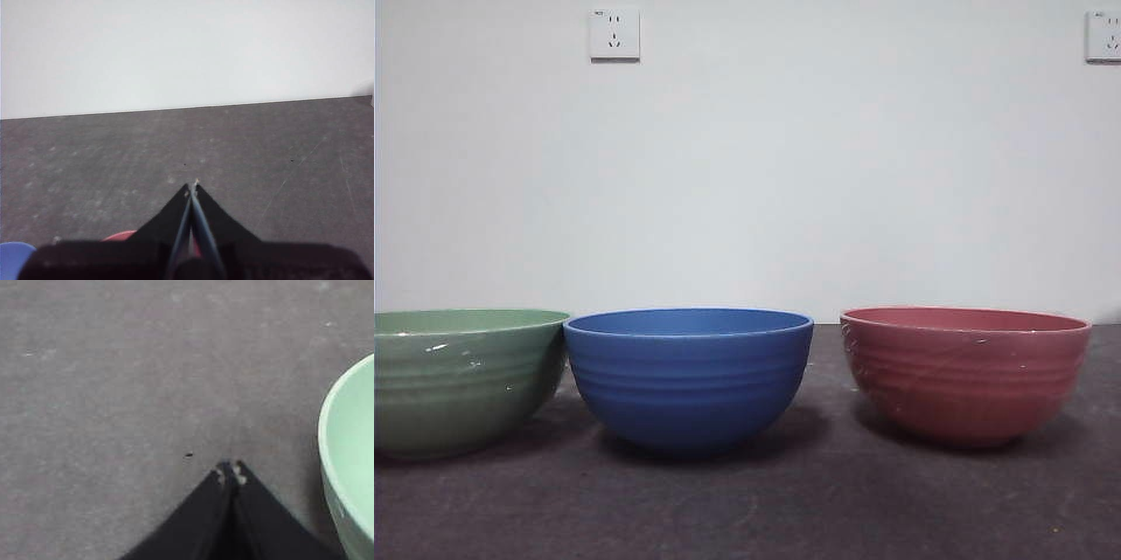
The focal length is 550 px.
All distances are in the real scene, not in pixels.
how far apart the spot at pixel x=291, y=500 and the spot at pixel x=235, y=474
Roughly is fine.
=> About 7in, straight-line.
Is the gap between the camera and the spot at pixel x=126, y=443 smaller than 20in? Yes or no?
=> Yes.
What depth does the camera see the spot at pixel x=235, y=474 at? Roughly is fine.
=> I'd estimate 5in.
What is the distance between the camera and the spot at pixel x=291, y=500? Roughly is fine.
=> It's roughly 11in from the lens.
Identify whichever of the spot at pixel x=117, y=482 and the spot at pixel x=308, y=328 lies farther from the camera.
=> That's the spot at pixel x=308, y=328.
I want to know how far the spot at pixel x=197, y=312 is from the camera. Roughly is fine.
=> Roughly 17in from the viewpoint.
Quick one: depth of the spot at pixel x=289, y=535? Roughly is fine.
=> It's about 4in away.
